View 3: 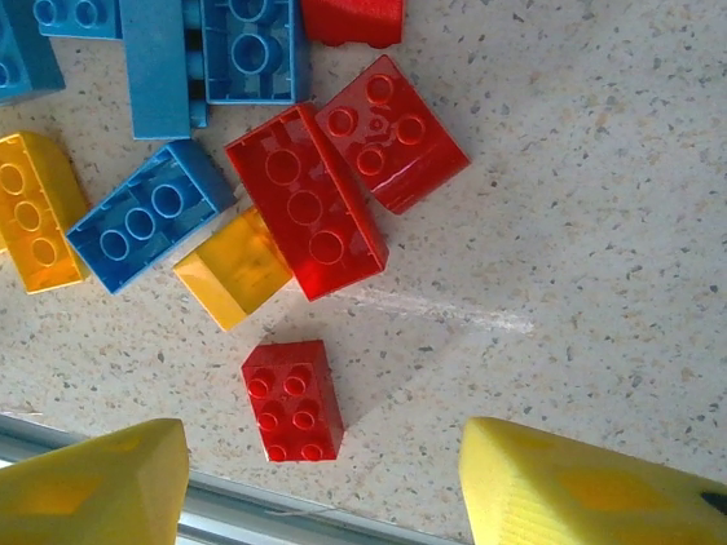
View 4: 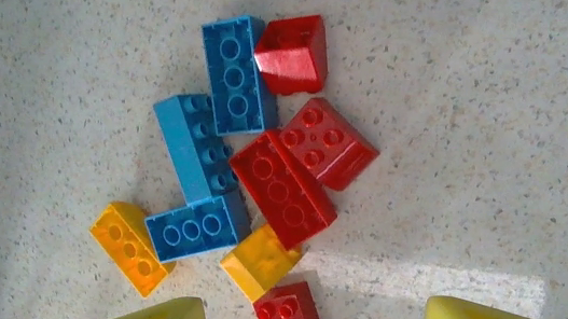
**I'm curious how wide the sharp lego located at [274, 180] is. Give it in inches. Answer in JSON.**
{"value_in": 1.4}

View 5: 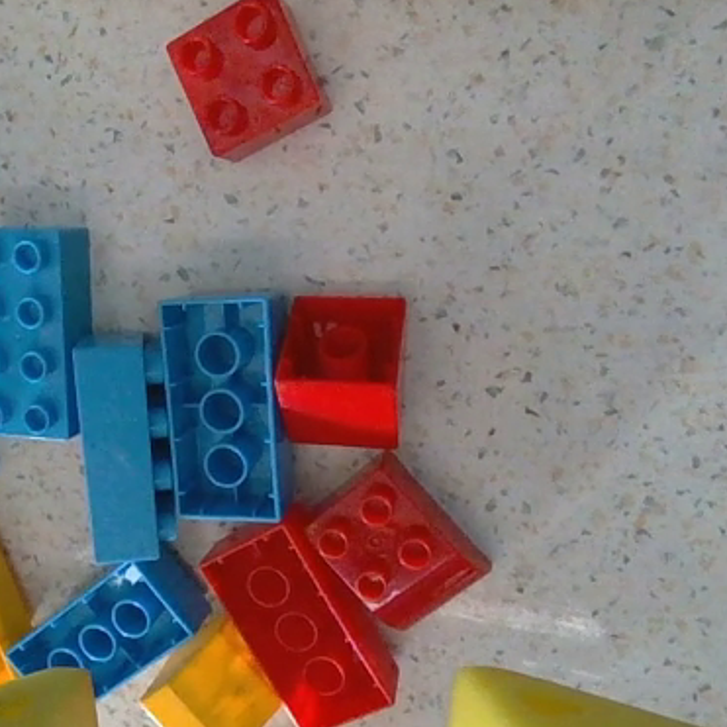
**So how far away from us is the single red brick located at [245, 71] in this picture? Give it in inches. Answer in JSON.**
{"value_in": 7.7}

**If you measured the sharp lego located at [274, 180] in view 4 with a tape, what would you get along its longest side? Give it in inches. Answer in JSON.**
{"value_in": 2.5}

